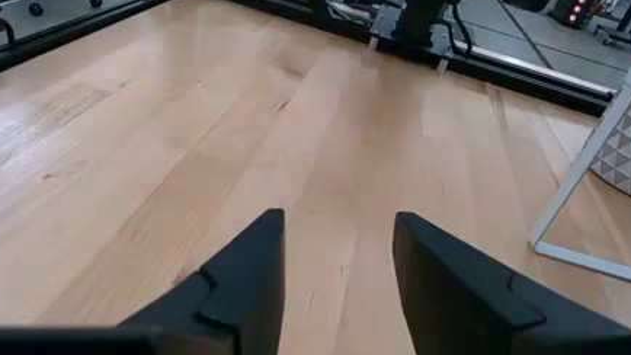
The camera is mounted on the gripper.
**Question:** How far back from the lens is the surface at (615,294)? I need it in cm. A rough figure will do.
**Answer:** roughly 36 cm

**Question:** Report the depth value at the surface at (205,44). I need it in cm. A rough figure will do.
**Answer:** roughly 55 cm

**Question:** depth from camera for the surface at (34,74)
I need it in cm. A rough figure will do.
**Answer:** roughly 40 cm

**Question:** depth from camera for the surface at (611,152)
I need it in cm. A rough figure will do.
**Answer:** roughly 51 cm

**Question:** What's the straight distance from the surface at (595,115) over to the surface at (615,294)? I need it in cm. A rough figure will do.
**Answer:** roughly 42 cm

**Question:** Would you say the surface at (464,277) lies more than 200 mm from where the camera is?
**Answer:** no

